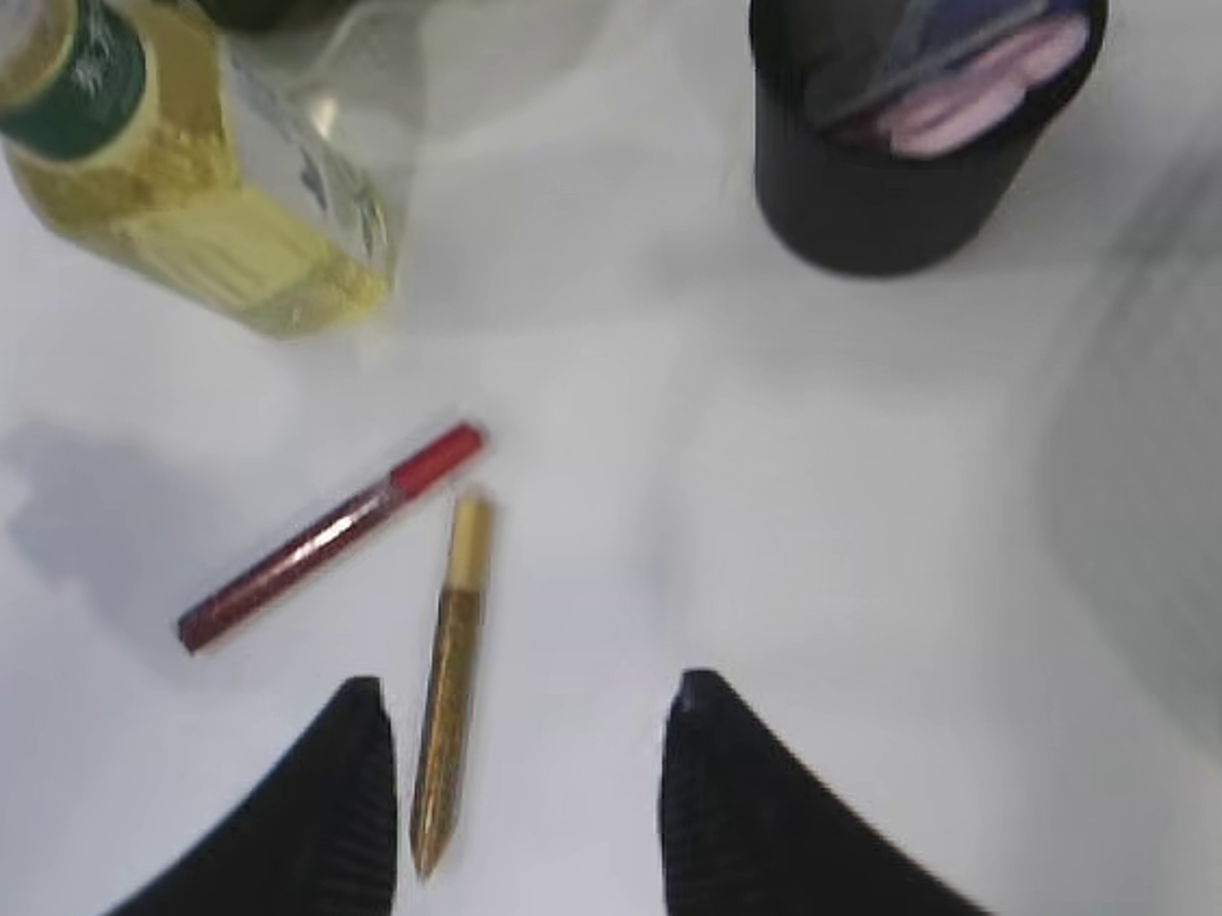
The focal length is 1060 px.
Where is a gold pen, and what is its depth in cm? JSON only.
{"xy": [450, 671], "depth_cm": 35.4}
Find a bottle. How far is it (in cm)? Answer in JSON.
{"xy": [179, 185], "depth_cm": 26.9}
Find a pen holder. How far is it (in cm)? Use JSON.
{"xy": [912, 131], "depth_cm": 25.9}
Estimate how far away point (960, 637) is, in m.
0.332
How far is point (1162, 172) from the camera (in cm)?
33.6
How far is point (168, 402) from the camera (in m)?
0.402
